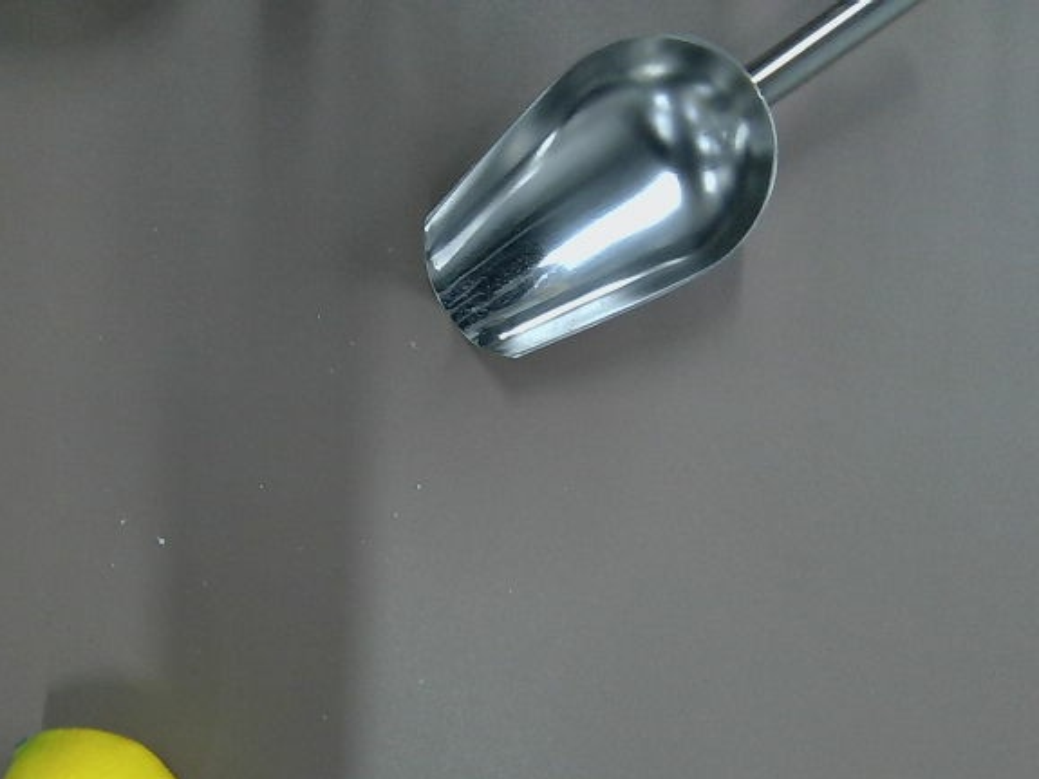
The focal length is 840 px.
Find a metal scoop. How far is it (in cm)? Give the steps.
Position in the image: (627, 181)
Edges: (584, 60), (750, 226)
Span in pixels = √((750 - 584)² + (226 - 60)²) = 235 px
Real span ≈ 9.3 cm
Depth = focal length × real span / span in pixels = 840 × 9.3 / 235 = 33.2 cm
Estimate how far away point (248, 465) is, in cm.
37.7
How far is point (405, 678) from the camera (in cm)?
37.9
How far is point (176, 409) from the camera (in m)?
0.377
